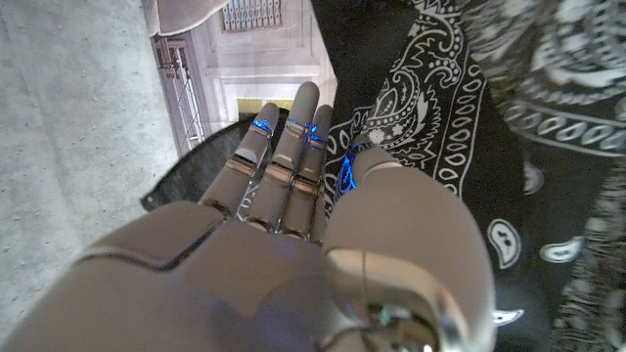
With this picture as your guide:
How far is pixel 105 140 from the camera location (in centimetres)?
52.0

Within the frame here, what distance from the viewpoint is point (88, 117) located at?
19.13 inches

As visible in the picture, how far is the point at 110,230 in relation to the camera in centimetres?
56.4

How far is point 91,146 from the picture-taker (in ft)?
1.637

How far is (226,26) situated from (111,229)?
0.551 meters

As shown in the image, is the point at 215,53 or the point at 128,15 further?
the point at 128,15

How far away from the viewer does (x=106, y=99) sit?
51.0 cm

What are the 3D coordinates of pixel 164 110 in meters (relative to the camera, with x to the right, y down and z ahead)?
(-0.453, -0.200, 0.647)

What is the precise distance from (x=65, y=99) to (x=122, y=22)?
213mm

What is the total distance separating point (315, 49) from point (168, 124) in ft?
1.725

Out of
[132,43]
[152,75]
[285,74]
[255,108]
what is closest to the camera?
[285,74]

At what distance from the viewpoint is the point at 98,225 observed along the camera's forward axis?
53.7cm

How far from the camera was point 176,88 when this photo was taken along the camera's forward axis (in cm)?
50.7

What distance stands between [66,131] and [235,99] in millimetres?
349

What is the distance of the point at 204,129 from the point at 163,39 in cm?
18.6

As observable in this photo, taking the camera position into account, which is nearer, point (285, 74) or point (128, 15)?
point (285, 74)

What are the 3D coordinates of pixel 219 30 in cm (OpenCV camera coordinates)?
(-20.2, -29.2, 45.0)

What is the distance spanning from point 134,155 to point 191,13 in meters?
0.376

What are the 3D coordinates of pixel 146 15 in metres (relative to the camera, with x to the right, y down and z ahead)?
(-0.370, -0.337, 0.471)

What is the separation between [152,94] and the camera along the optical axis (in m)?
0.603

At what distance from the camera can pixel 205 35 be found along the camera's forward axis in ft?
1.500

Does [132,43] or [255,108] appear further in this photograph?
[132,43]

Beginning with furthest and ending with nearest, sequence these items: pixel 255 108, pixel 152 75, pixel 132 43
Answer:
pixel 152 75 → pixel 132 43 → pixel 255 108
